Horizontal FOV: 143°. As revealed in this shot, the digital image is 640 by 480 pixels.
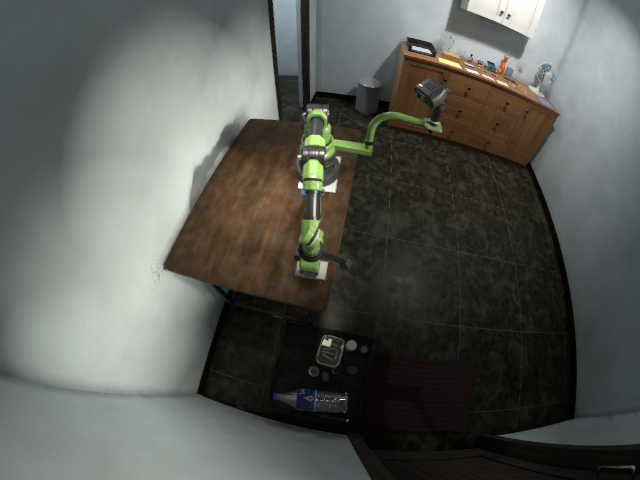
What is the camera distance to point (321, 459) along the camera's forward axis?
2.074 ft

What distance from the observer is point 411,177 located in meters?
2.064

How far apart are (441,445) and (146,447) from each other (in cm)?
149.6

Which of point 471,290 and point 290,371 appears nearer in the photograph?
point 290,371

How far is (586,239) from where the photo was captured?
131.1 cm

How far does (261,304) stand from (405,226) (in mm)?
1136

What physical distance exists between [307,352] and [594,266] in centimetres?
224.8

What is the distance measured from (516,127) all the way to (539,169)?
0.606 m

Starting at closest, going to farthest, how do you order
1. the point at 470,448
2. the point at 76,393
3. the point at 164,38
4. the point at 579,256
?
the point at 76,393, the point at 164,38, the point at 470,448, the point at 579,256

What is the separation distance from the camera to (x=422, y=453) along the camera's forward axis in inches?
38.91

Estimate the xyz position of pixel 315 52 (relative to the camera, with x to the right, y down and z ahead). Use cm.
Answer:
(-4.8, -198.5, 222.4)

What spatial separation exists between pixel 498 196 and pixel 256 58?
2.287m

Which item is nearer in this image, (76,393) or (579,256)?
(76,393)

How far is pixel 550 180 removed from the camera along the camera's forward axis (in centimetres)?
185.1

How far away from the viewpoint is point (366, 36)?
1.983 meters

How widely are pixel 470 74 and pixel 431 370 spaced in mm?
2303

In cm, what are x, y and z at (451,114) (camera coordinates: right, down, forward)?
(125.5, -119.7, 203.2)

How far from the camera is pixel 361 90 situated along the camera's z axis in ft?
7.569

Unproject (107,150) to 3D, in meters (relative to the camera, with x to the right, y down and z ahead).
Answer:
(-0.547, -0.230, 0.475)

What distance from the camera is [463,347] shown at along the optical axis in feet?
4.439

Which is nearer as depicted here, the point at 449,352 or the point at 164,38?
the point at 164,38

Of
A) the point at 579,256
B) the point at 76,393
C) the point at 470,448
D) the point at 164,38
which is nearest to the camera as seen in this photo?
the point at 76,393

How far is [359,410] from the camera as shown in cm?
102.3
